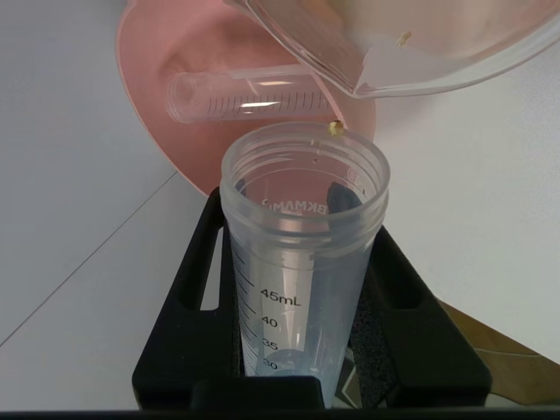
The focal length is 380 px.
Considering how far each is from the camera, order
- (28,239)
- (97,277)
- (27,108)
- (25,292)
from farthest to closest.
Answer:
(97,277), (25,292), (28,239), (27,108)

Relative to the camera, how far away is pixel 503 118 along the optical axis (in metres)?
0.194

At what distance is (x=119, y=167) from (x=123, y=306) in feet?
0.613

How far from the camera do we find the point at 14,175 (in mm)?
249

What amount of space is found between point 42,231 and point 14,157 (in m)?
0.073

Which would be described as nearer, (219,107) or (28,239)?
(219,107)

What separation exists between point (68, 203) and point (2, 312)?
4.11 inches

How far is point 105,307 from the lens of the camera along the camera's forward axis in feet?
1.347

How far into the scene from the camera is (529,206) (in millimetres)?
224

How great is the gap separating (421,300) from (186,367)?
0.163ft

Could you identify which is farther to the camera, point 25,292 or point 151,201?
point 151,201

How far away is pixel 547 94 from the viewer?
175mm

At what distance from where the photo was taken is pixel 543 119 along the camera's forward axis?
184 millimetres

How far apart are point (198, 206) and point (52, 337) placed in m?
0.215

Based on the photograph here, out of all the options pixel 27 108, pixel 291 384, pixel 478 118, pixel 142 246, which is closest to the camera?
pixel 291 384

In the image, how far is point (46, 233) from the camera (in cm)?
29.7

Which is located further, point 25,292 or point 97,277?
point 97,277

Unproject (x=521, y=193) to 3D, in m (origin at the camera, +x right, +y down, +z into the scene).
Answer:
(0.136, -0.009, 0.220)

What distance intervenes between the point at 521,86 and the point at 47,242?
13.37 inches

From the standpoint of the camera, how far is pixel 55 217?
0.972ft

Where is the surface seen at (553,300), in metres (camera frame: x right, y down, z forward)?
(0.186, 0.061, 0.267)

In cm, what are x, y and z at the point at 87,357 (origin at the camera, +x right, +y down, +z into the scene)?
(-21.9, 16.8, 41.3)

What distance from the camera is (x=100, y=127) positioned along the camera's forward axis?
294 millimetres
